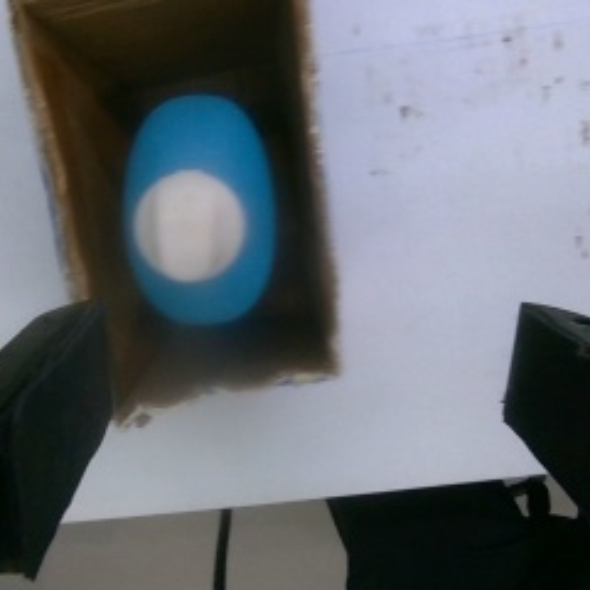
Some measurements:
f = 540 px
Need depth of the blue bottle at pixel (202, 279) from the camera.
15.8 centimetres.
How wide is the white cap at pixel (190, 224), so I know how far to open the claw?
Approximately 3.2 centimetres.
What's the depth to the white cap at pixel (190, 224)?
The camera is 15.3 centimetres from the white cap at pixel (190, 224).
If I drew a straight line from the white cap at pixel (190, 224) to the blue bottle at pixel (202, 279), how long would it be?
Roughly 1.7 centimetres in a straight line.
